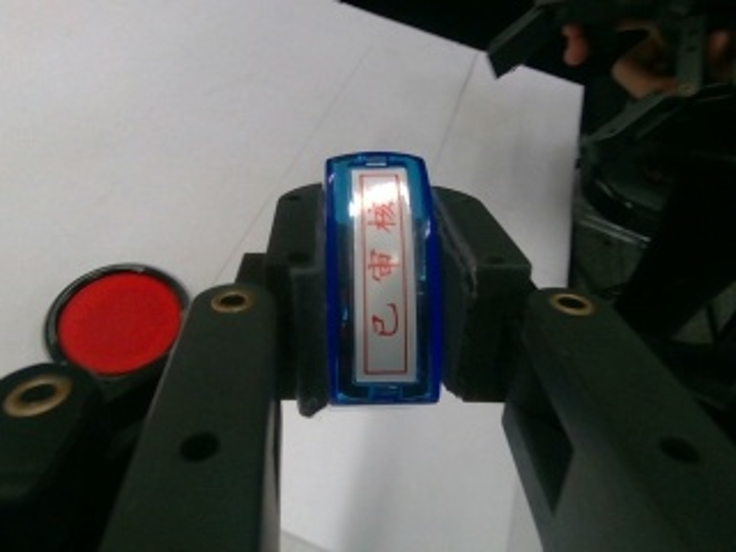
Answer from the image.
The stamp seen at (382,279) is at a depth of 9 centimeters.
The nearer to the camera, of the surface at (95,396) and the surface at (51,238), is the surface at (95,396).
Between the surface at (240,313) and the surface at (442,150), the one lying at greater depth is the surface at (442,150).
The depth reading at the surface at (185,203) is 30 centimeters.
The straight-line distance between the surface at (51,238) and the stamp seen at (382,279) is 25 centimeters.
